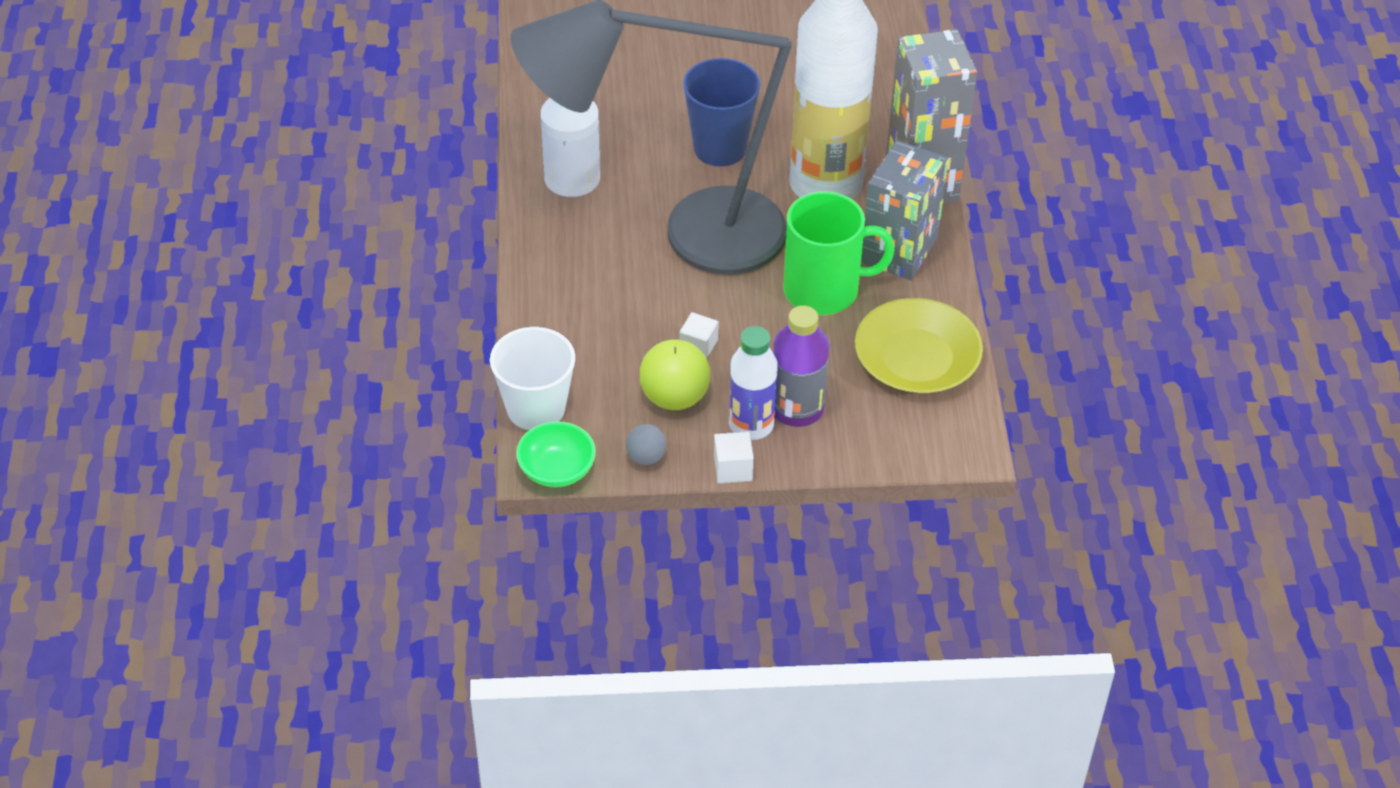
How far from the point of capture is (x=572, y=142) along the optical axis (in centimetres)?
252.9

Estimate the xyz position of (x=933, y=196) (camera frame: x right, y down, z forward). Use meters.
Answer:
(0.262, -0.221, 2.462)

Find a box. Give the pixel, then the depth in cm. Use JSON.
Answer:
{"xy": [934, 100], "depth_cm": 246.2}

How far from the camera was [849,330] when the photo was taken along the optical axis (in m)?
2.46

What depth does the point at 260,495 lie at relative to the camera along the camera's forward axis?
3.47 meters

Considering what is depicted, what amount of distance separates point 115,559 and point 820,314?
4.676ft

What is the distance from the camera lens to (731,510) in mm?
3465

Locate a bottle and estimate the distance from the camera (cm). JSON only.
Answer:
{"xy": [753, 385], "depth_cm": 228.7}

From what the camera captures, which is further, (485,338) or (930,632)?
(485,338)

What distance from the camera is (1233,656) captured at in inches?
129.73

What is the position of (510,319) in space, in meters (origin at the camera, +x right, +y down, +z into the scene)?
(-0.213, -0.084, 2.464)

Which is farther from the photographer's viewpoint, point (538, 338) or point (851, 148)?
point (851, 148)

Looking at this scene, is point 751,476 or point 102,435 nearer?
point 751,476

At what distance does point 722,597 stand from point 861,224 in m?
1.07

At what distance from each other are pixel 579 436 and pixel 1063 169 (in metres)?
1.89

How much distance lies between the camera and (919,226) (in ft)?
8.04

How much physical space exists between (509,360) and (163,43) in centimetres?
210.3

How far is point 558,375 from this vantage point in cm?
236.9

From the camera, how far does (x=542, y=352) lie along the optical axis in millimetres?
2362
